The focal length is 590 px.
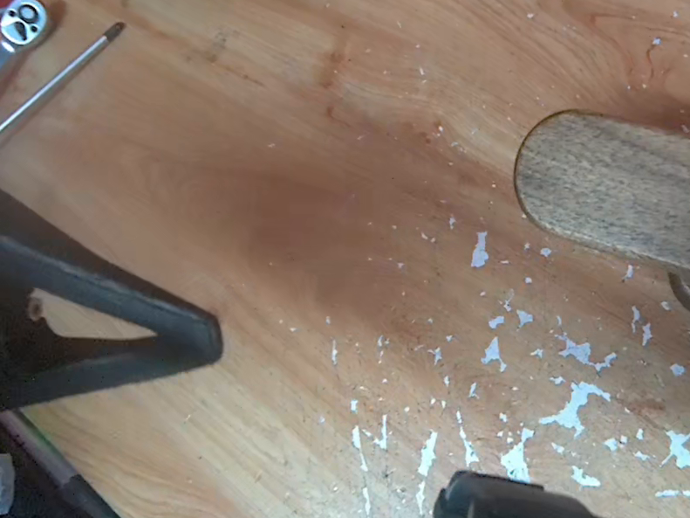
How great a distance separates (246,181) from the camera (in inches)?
16.50

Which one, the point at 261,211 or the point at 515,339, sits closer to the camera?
the point at 515,339

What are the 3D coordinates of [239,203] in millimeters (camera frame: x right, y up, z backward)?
(-61, 32, -417)

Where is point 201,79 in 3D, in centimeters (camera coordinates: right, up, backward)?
(-9.2, 11.7, -46.7)

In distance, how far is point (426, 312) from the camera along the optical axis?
12.82 inches

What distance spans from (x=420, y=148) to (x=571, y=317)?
0.136 m

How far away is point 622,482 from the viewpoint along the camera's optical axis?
24.8cm

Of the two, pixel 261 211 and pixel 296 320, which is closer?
pixel 296 320

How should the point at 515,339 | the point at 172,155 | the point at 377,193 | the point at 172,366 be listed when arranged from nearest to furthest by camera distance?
the point at 172,366 < the point at 515,339 < the point at 377,193 < the point at 172,155

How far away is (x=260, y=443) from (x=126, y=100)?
26.9 cm

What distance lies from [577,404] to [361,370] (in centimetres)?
12.2

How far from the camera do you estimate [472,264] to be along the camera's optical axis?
1.048ft

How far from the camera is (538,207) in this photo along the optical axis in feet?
0.738

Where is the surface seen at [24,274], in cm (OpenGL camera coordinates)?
(-8.1, -0.5, -19.1)

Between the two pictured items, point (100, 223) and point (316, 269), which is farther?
point (100, 223)

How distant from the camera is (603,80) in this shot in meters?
0.309

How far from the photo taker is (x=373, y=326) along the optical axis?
34.0 cm

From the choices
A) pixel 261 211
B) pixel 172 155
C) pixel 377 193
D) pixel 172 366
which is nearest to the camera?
pixel 172 366

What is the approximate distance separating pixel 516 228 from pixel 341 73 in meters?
0.163

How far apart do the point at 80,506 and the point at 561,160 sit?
34.9cm

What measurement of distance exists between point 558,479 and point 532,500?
0.201 metres

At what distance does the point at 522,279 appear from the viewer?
0.302 meters

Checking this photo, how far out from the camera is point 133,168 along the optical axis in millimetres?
475
